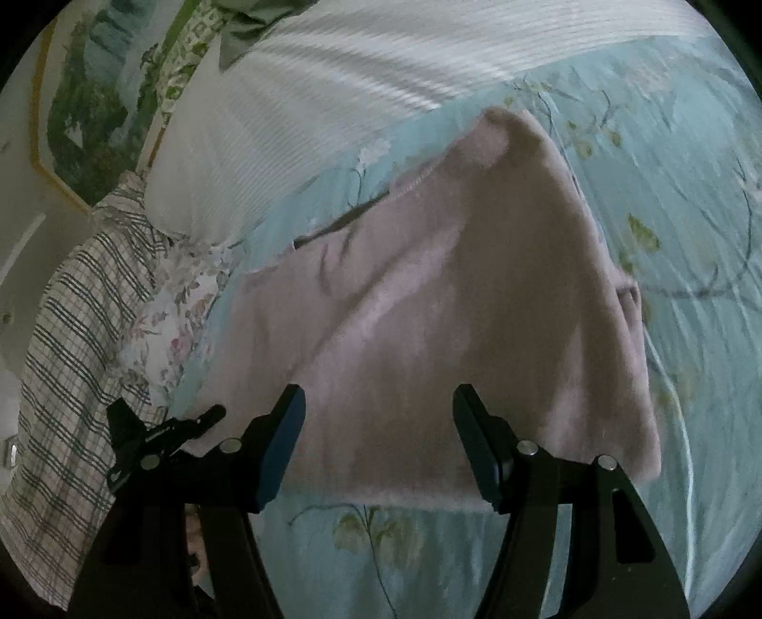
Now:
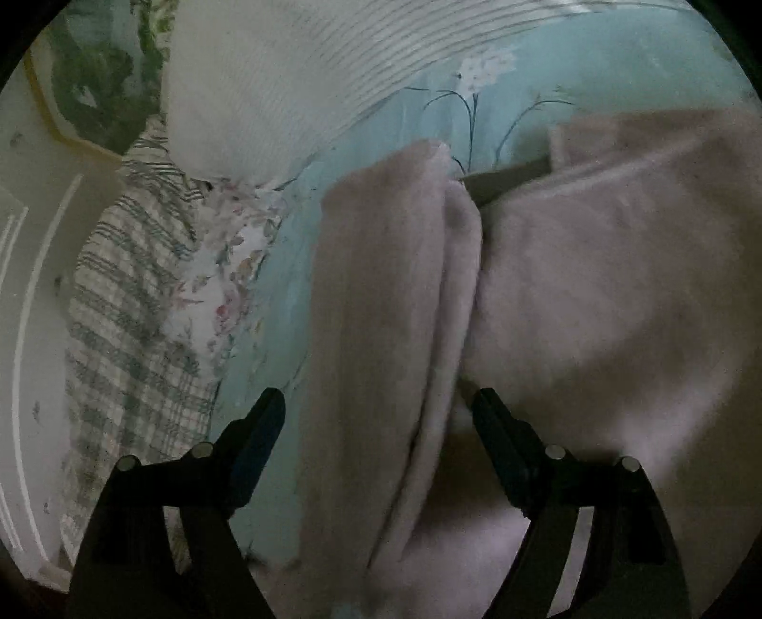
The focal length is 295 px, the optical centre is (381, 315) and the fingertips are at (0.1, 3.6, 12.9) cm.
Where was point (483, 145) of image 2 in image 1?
[364, 197]
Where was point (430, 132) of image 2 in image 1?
[336, 198]
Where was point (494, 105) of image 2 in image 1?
[374, 175]
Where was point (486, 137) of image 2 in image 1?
[365, 193]
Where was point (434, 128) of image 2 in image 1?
[339, 195]
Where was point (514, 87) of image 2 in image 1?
[386, 162]
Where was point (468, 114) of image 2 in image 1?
[359, 182]
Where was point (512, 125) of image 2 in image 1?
[380, 184]
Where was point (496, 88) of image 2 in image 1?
[377, 164]
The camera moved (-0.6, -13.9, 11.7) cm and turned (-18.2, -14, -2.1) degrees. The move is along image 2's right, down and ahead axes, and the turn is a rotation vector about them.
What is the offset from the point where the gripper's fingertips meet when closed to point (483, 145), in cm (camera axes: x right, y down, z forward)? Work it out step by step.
In image 1: (364, 197)
Lens distortion: too large to triangulate
Depth ≈ 17.6 cm
Right of the camera ≈ 7.3 cm
Down from the camera ≈ -12.2 cm
Offset = (right, down, depth) - fingertips = (7.3, -12.2, 17.6) - (0.1, 3.6, 12.9) = (7.2, -15.8, 4.7) cm
If I closed now, would that point be between the fingertips? no
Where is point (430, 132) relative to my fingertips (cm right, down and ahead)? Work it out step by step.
In image 1: (336, 198)
Lens distortion: too large to triangulate
Depth ≈ 21.6 cm
Right of the camera ≈ 4.2 cm
Down from the camera ≈ -15.9 cm
Offset = (right, down, depth) - fingertips = (4.2, -15.9, 21.6) - (0.1, 3.6, 12.9) = (4.1, -19.5, 8.7) cm
If I closed now, would that point be between the fingertips? no
